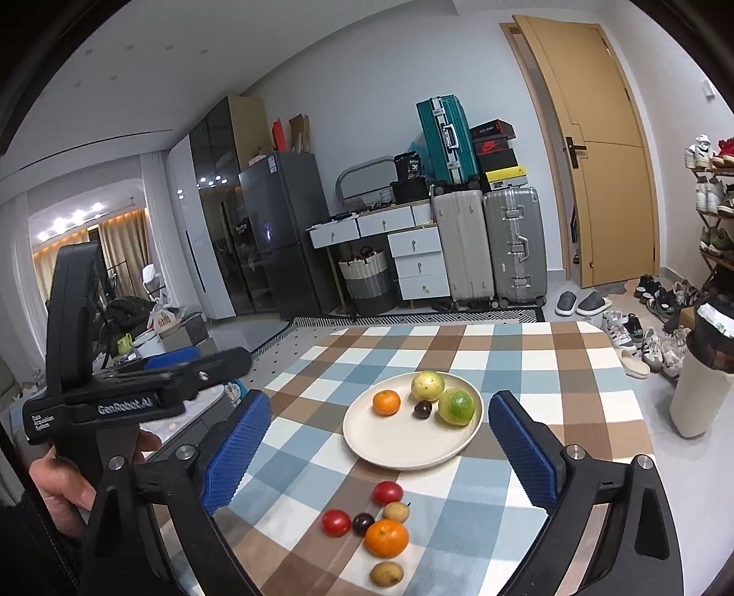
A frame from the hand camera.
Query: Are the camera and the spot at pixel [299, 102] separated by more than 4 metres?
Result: No
